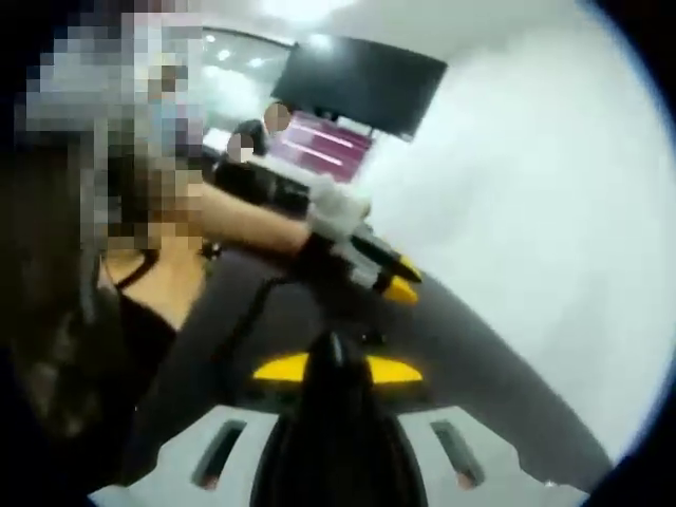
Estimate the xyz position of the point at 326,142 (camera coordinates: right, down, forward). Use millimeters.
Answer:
(-45, -432, 772)

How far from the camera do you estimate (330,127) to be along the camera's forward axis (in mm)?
776

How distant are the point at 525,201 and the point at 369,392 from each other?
0.818 metres

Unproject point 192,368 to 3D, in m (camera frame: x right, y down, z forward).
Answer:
(-0.088, 0.068, 0.101)

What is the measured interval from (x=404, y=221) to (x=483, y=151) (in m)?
0.619

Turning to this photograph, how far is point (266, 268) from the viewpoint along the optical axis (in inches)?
10.75

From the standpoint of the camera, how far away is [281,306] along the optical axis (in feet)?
0.699

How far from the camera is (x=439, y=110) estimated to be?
3.928ft

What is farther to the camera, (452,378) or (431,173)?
(431,173)

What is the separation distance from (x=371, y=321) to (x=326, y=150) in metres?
0.694

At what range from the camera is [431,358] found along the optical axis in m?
0.244

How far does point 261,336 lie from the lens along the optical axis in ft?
0.528

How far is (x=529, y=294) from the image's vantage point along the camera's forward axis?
18.36 inches

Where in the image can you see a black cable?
(251, 317)

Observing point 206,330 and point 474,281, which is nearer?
point 206,330

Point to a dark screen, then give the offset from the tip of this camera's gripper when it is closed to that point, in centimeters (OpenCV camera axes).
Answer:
(359,83), offset (6.5, -68.6, 51.4)

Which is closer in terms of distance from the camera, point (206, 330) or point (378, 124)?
point (206, 330)

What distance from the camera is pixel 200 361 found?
10.9cm

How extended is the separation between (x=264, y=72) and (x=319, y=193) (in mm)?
2952
